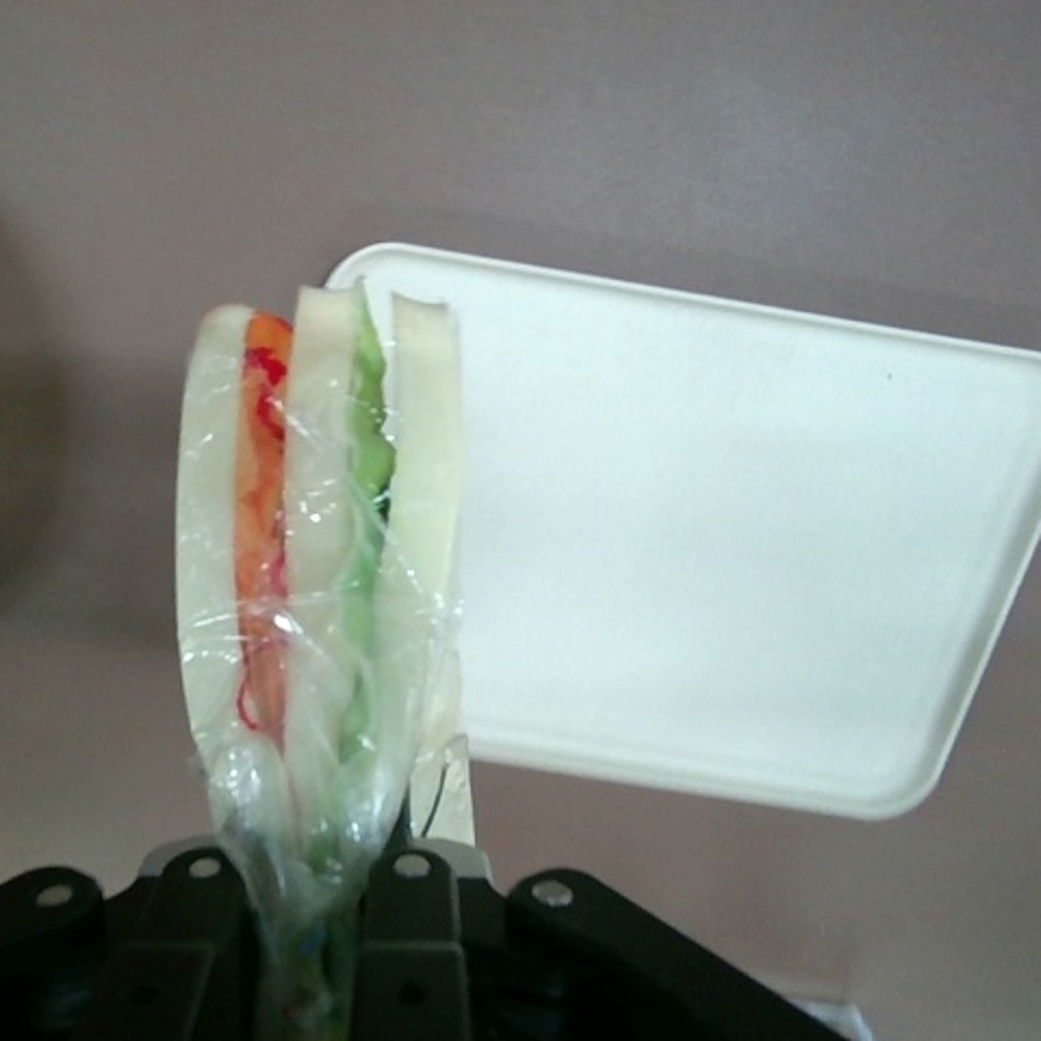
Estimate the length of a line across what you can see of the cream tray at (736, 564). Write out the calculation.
True size ~ 26.9 cm
Edge pixels: (633, 784), (716, 299)
Size in the image = sqrt((716 - 633)**2 + (784 - 299)**2) = 492 px
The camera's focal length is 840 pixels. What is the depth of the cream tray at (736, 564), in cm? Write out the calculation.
Distance = focal length * true size / size in the image = 840 * 26.9 / 492 = 45.9 cm
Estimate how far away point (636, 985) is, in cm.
9.2
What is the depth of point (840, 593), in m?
0.444
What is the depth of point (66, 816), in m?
0.509
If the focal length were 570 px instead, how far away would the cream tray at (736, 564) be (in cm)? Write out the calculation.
Distance = focal length * true size / size in the image = 570 * 26.9 / 492 = 31.2 cm
